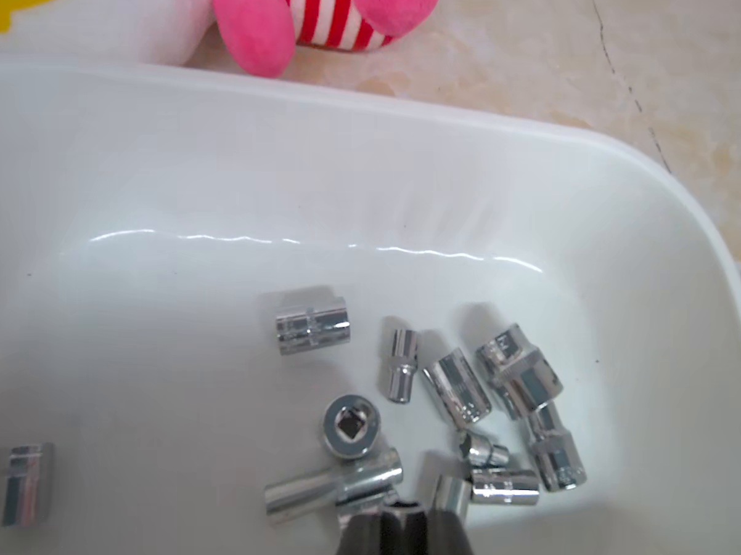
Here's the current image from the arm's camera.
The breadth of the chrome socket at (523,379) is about 2.2 cm.
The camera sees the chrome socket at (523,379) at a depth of 15.4 cm.
